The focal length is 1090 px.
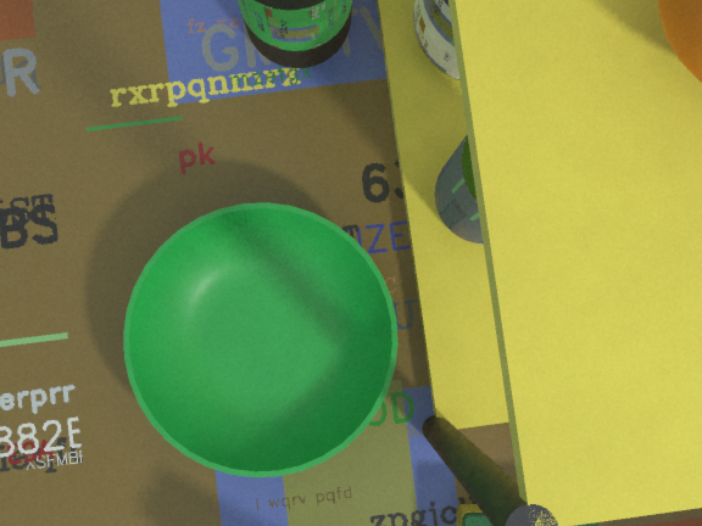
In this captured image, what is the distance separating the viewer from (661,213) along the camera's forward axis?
316 millimetres

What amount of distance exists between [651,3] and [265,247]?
1.029 ft

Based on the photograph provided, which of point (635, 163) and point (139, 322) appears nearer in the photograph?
point (635, 163)

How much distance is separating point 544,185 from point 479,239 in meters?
0.247

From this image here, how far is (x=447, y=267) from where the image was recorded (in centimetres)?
59.1

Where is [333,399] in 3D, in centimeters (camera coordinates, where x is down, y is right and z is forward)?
(7.4, -1.0, 59.0)

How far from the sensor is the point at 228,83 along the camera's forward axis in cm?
60.9

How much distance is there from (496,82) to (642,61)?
43 mm

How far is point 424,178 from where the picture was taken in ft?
1.948

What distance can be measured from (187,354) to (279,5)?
0.205m

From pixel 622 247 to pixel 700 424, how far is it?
5.5 centimetres

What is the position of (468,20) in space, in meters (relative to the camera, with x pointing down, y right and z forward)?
(-0.071, 0.034, 0.318)

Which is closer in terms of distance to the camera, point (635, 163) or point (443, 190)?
point (635, 163)

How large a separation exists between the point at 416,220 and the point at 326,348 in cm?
8.6

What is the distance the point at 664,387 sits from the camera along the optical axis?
0.313 metres

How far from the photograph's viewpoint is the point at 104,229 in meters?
0.604

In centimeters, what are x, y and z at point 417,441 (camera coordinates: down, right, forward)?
(9.8, 3.7, 60.0)

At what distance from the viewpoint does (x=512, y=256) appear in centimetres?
31.5

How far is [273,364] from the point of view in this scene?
1.960ft

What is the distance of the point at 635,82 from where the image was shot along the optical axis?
0.318 meters
